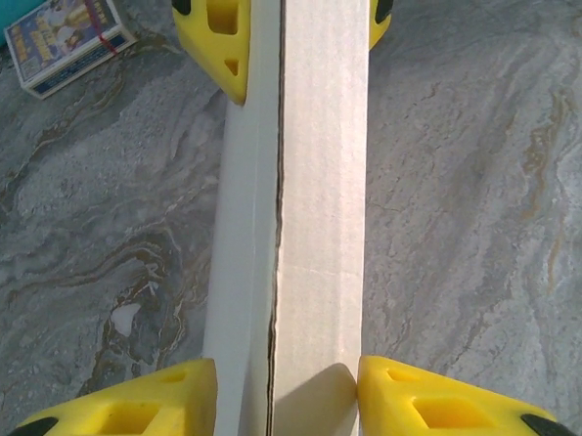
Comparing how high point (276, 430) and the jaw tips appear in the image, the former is lower.
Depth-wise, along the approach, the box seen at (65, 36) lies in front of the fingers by 9.5 inches.
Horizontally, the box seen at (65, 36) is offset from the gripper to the left.
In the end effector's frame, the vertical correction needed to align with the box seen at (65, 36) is 3.3 inches up.
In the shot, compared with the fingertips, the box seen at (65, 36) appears higher.
